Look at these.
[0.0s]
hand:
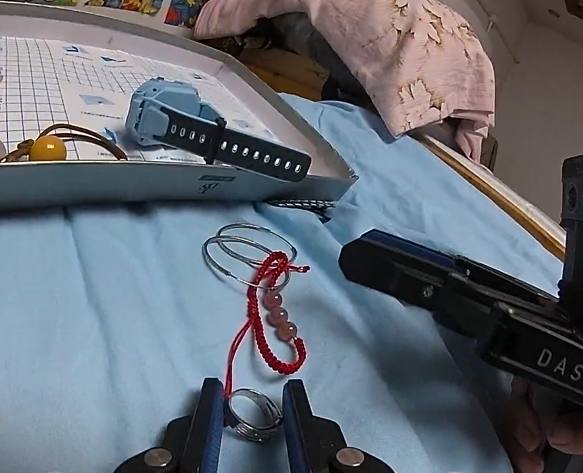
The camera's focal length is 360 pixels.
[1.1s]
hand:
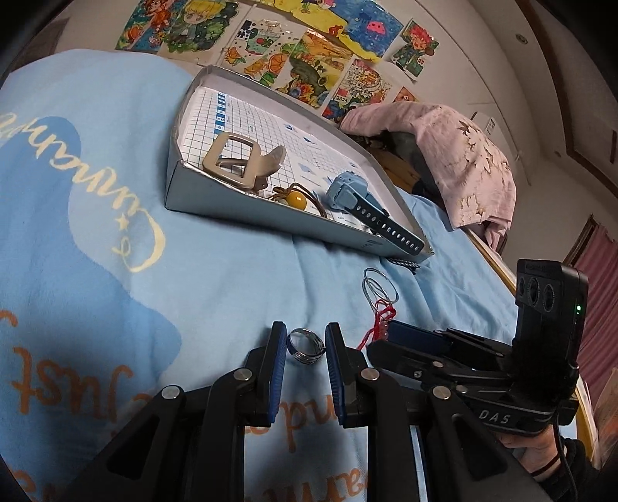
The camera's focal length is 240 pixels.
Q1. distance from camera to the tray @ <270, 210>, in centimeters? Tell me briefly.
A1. I'd estimate 15.6 cm.

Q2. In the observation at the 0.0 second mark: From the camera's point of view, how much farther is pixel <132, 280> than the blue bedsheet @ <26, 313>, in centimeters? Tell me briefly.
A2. Depth difference is 3.6 cm.

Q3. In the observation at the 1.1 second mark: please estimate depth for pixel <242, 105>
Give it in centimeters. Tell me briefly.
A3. It's about 25.8 cm away.

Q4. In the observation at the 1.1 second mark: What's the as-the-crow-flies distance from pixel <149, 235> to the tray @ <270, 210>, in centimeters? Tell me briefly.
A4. The distance is about 8.1 cm.

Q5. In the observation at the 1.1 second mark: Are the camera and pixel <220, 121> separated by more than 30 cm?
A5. no

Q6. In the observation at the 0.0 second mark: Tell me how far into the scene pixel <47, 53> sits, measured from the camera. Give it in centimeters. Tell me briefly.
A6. Around 21.9 cm.

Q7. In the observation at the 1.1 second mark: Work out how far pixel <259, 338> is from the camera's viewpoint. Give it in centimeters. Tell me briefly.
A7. It's about 10.4 cm away.

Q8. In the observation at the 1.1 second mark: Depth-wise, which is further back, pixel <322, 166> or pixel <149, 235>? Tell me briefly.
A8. Looks like pixel <322, 166>.

